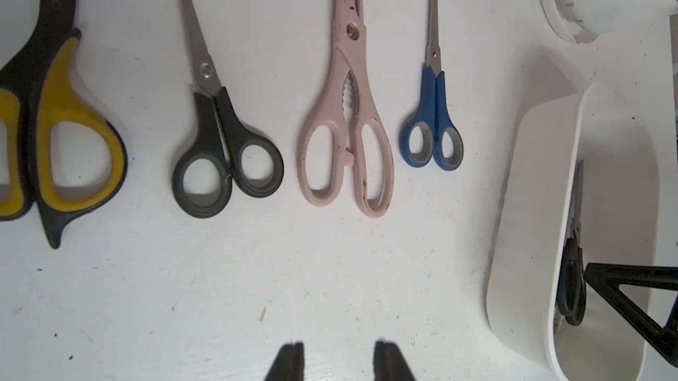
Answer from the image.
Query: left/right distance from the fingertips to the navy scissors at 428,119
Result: right 7.1 cm
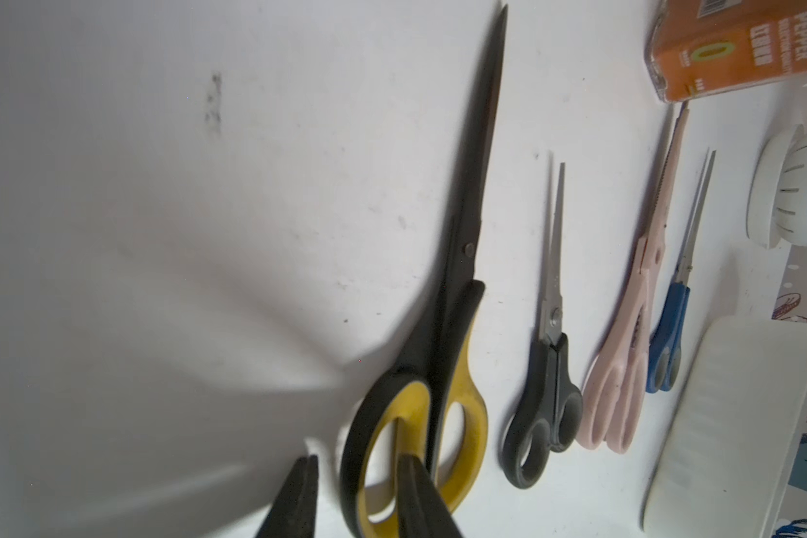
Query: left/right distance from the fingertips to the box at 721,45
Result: right 16.4 cm
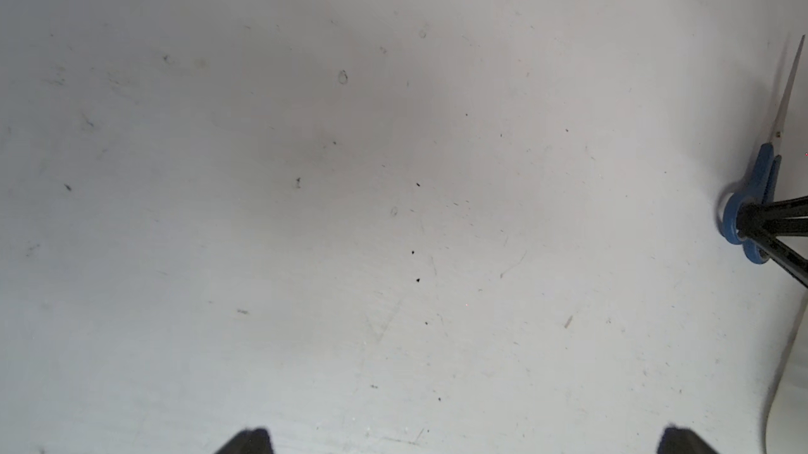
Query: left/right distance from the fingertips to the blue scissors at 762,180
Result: right 21.5 cm
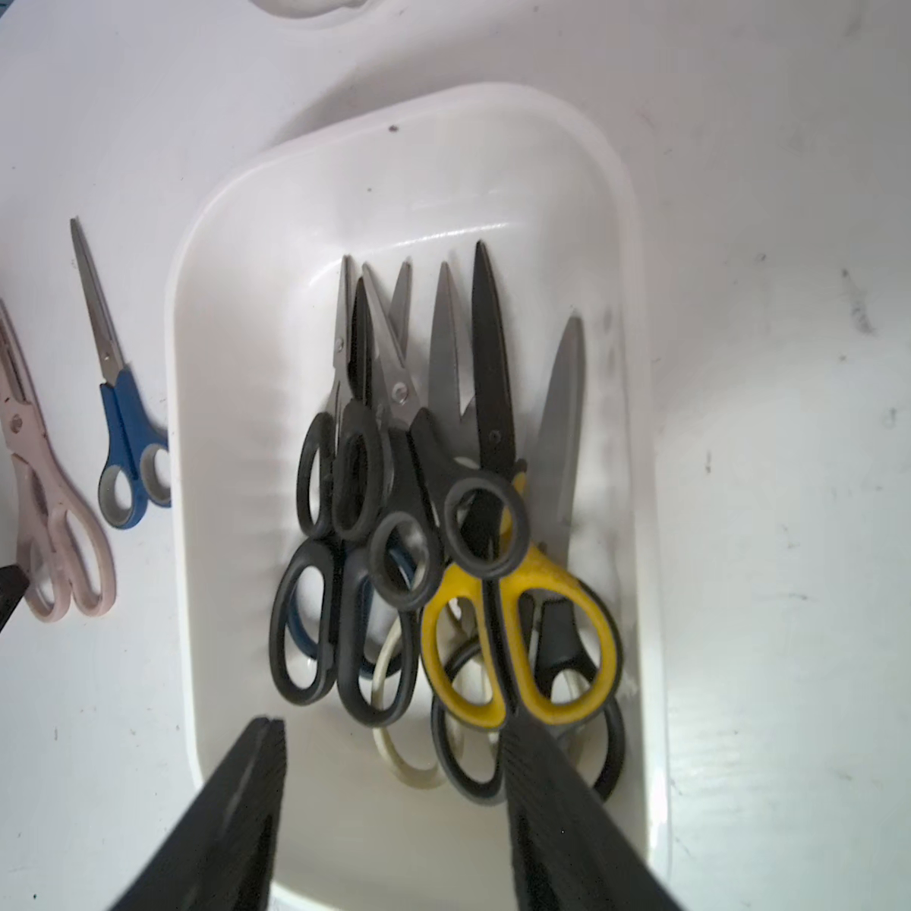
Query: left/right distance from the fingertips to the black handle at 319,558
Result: left 3.0 cm
